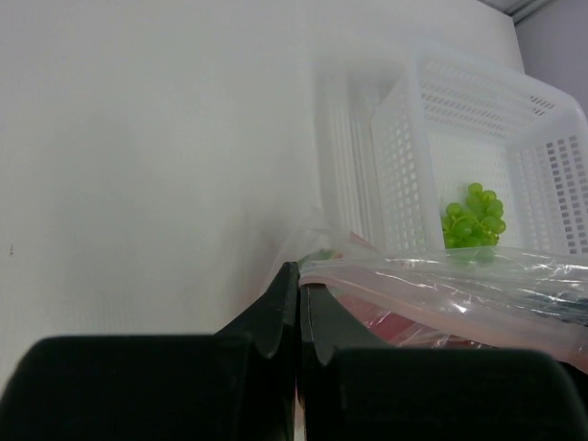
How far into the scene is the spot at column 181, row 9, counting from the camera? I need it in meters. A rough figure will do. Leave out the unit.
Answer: 0.36
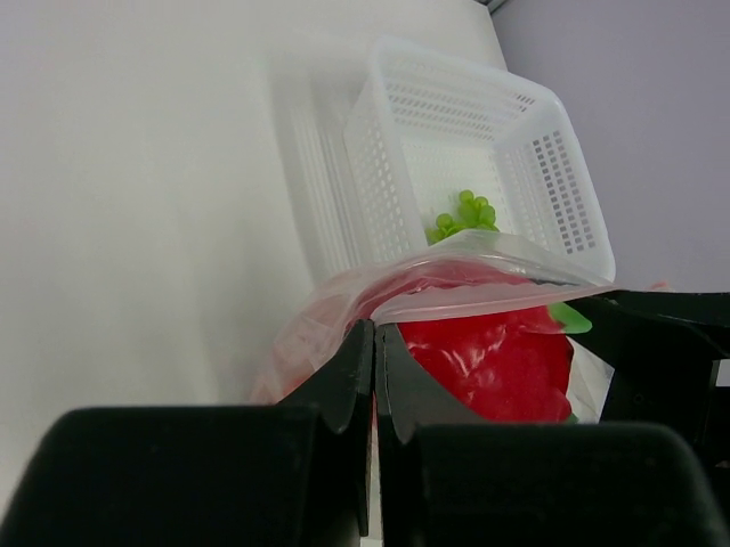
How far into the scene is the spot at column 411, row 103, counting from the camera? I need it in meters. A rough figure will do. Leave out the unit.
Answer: 0.48
